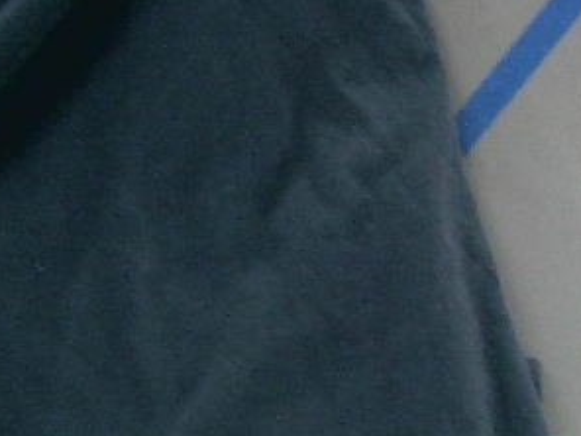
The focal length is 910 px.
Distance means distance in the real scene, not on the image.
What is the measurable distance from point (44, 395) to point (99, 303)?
0.107 feet

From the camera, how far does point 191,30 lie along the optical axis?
0.262 meters

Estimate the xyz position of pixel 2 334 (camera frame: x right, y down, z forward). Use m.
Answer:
(-0.084, 0.035, 0.274)

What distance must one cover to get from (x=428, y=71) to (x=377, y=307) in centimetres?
6.7

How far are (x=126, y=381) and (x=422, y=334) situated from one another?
0.288 feet

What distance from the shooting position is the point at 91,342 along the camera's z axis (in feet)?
0.888

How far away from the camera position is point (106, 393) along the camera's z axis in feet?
0.885

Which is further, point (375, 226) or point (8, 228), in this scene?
point (8, 228)

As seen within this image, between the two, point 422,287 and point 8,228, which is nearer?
point 422,287

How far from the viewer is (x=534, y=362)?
27.1 cm

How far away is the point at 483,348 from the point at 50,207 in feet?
0.429

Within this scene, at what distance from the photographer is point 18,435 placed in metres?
0.274

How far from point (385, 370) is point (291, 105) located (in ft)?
0.258

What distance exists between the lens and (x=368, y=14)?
0.836 feet

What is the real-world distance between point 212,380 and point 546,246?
4.22 inches

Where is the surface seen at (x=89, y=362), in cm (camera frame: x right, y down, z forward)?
(-5.9, 4.2, 27.1)

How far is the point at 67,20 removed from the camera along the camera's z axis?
264mm

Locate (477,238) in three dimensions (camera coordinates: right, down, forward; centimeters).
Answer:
(5.3, 0.6, 25.4)

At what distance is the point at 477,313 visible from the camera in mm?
252

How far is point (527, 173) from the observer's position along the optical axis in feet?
0.882
